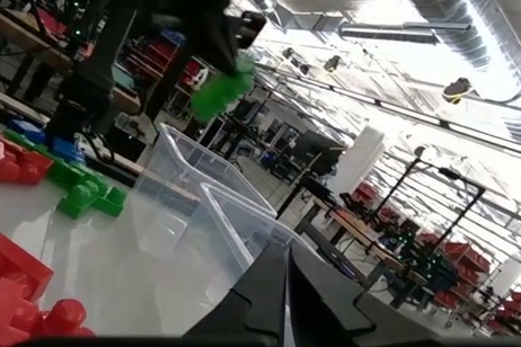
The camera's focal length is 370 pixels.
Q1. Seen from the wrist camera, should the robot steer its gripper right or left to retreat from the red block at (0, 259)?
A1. Right

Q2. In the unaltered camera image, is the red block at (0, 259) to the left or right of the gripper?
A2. Left

